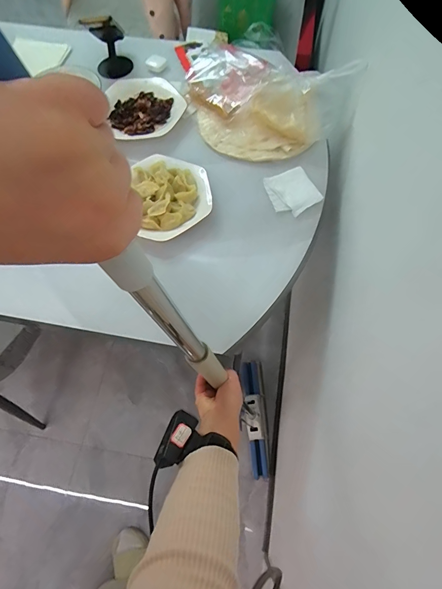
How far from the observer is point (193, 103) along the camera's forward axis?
814 mm

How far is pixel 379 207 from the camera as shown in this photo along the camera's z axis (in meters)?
0.67

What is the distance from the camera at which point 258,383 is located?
1.18 meters

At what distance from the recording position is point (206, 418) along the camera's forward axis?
19.81 inches

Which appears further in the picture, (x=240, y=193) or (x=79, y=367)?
(x=79, y=367)

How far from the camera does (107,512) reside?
106.1 cm

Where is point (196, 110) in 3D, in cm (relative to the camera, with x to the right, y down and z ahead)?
(-5.8, -43.5, 80.6)

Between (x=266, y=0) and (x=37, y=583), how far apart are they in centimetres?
194.0

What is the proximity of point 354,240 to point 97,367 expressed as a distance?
984 mm

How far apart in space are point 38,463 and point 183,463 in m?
0.97

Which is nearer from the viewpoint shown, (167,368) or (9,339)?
(9,339)

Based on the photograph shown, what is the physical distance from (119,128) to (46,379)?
939mm

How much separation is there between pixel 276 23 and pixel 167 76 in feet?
2.19

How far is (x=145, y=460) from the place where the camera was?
46.50 inches

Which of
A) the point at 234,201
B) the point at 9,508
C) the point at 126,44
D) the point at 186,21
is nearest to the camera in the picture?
the point at 234,201

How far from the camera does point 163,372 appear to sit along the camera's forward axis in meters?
1.24

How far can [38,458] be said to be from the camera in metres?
1.14

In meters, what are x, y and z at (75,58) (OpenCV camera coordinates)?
(-0.389, -0.634, 0.916)

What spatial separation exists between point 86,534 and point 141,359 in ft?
1.79

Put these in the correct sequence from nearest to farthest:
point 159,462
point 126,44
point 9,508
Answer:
point 159,462 → point 126,44 → point 9,508

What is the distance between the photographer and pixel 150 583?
12.01 inches

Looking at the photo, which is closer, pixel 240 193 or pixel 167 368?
pixel 240 193

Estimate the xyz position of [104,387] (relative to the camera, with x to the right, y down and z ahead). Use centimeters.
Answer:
(-41.7, 33.2, 121.9)
